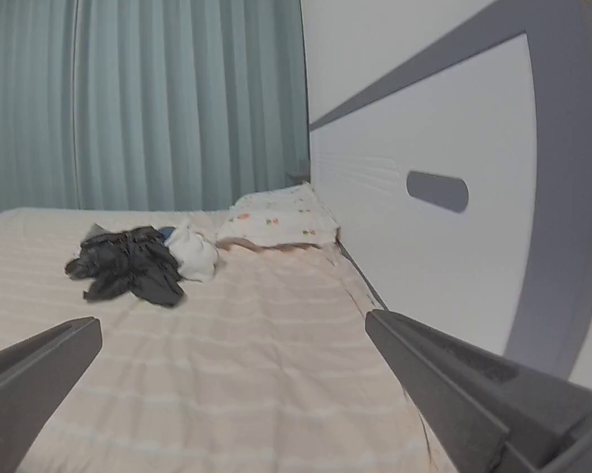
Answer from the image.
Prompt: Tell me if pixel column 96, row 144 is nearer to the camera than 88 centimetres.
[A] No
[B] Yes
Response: [A]

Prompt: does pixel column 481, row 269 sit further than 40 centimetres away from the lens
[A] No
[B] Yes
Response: [A]

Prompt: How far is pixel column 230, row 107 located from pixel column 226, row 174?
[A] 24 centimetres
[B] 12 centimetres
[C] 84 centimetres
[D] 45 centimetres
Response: [D]

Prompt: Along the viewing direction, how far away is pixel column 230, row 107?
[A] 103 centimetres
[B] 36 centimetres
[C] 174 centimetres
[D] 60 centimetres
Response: [C]

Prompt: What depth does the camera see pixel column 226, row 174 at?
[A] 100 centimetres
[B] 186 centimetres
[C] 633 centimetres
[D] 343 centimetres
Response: [B]

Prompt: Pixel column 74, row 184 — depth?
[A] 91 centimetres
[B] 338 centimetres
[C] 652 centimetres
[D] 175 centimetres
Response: [D]

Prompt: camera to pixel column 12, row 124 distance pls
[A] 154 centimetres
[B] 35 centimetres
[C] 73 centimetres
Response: [A]

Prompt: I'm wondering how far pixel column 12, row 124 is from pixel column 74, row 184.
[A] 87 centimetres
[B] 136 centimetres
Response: [A]

